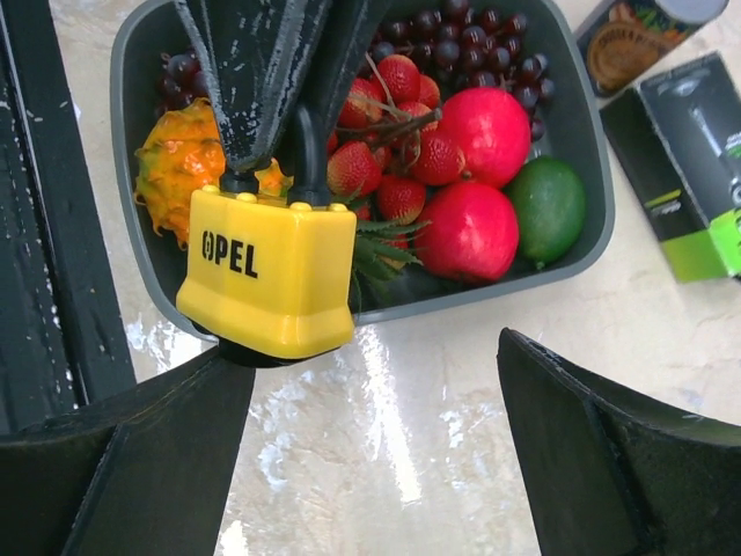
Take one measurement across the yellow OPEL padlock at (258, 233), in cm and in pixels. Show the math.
Real size ≈ 4.3 cm
Edge pixels: (190, 232), (355, 236)
Apparent size = √((355 - 190)² + (236 - 232)²) = 165 px
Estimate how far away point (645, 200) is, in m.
0.419
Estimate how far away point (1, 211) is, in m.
0.334
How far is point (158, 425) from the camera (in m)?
0.084
